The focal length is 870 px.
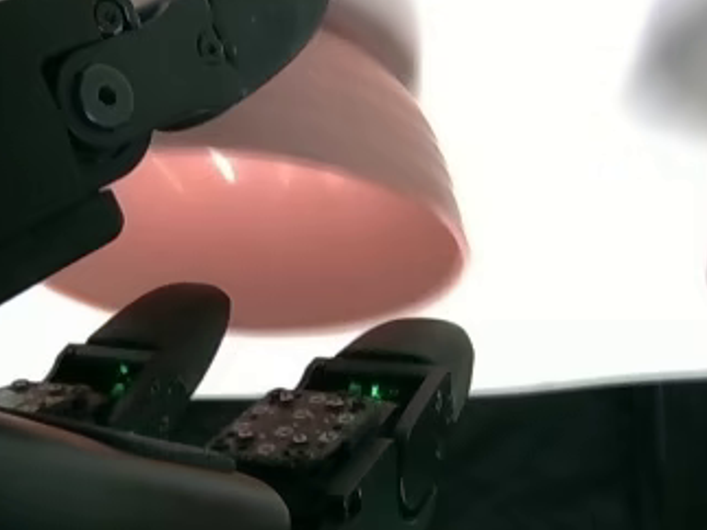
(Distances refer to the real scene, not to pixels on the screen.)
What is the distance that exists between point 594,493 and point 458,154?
734mm

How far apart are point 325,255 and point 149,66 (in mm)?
158

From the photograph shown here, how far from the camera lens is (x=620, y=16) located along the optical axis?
0.227 m

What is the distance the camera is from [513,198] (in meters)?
0.318

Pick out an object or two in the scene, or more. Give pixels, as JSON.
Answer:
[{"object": "bowl", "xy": [268, 228]}]

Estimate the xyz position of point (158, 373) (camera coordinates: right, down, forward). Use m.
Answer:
(-0.030, 0.017, 0.133)

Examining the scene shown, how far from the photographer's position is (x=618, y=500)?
0.925 m

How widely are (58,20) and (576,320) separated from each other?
0.387 m

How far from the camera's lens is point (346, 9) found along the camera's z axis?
0.223 metres

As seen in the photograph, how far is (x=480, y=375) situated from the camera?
538mm

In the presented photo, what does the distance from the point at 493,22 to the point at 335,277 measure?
0.081m

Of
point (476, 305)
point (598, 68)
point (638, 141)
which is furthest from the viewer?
point (476, 305)

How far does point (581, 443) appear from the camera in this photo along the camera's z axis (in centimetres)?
95.1

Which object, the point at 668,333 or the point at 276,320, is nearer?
the point at 276,320

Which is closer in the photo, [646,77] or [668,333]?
[646,77]

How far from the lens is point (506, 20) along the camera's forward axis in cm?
22.8

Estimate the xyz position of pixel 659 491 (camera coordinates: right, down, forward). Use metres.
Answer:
(0.322, 0.239, 0.914)

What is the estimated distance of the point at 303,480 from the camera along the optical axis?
0.376 feet
